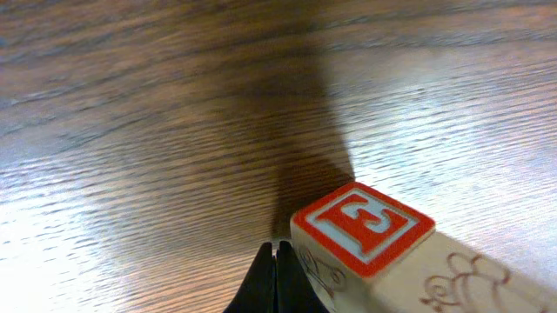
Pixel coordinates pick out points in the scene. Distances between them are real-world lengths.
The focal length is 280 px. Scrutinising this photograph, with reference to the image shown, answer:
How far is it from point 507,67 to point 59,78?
134 millimetres

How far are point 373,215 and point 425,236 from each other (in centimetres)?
1.5

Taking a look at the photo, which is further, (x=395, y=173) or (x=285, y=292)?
(x=395, y=173)

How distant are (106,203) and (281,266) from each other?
5.3cm

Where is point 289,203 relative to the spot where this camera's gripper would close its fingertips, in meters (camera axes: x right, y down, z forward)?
(0.004, -0.018, 0.001)

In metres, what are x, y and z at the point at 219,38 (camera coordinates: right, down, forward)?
(-0.015, -0.030, 0.070)

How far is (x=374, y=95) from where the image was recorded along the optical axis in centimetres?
8.8

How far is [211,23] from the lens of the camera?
6.8cm

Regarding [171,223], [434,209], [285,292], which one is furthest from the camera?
[434,209]

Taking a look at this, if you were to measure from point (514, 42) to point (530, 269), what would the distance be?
5.42 inches

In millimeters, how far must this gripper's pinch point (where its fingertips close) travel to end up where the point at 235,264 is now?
17

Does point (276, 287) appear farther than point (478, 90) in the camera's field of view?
No

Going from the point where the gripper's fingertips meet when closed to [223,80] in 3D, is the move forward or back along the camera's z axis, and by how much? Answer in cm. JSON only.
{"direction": "back", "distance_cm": 2.1}

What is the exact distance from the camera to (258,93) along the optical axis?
7.8 centimetres

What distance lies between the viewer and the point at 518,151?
0.376 ft

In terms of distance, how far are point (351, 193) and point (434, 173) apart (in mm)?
38

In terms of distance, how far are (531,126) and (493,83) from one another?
0.03 m

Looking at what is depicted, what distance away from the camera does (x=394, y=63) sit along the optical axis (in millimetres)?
85

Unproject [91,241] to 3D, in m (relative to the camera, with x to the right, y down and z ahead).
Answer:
(-0.057, 0.025, 0.084)

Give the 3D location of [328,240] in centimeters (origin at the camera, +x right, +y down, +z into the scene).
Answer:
(1.4, 2.3, 7.9)

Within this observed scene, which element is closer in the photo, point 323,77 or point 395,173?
point 323,77

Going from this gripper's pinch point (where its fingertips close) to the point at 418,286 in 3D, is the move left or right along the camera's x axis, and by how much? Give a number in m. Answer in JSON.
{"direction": "right", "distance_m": 0.033}

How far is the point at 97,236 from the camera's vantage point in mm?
84

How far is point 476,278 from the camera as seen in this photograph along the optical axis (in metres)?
0.07

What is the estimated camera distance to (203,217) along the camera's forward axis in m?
0.09

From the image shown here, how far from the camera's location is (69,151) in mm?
73

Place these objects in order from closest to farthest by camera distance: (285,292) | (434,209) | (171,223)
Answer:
(285,292)
(171,223)
(434,209)
